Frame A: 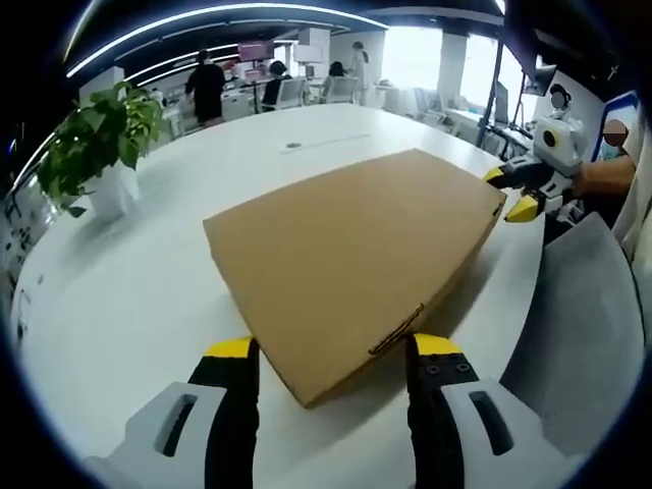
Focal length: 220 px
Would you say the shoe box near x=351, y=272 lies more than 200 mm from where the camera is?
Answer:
No
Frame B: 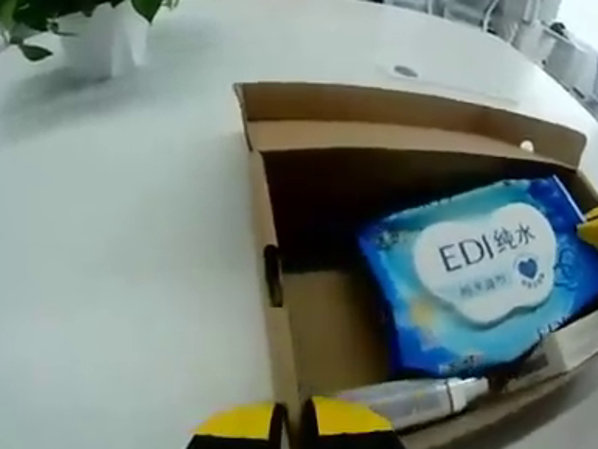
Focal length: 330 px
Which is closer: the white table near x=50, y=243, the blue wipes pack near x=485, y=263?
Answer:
blue wipes pack
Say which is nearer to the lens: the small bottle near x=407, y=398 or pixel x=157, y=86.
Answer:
small bottle near x=407, y=398
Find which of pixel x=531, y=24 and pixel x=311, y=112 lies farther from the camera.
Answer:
pixel x=531, y=24
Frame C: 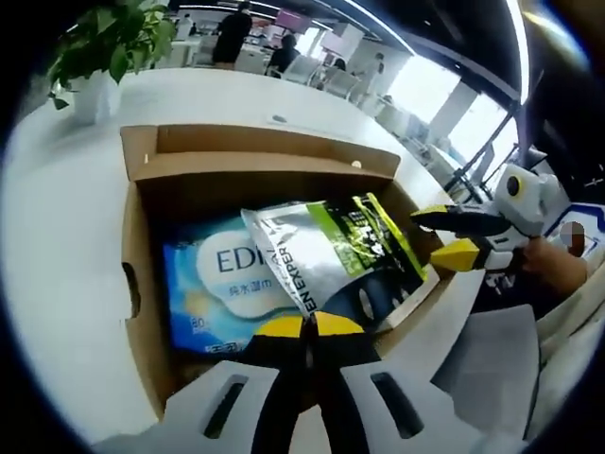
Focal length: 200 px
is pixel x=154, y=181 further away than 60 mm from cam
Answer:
Yes
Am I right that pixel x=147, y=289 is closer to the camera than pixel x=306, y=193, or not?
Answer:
Yes
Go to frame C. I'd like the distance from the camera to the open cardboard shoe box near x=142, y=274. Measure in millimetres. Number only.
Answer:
83
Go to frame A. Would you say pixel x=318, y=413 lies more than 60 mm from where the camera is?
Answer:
Yes
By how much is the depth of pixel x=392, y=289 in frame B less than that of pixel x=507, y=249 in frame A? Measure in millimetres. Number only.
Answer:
89
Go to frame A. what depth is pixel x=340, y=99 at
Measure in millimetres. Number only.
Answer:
2871
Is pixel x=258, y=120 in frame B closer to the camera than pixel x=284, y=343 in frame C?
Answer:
No
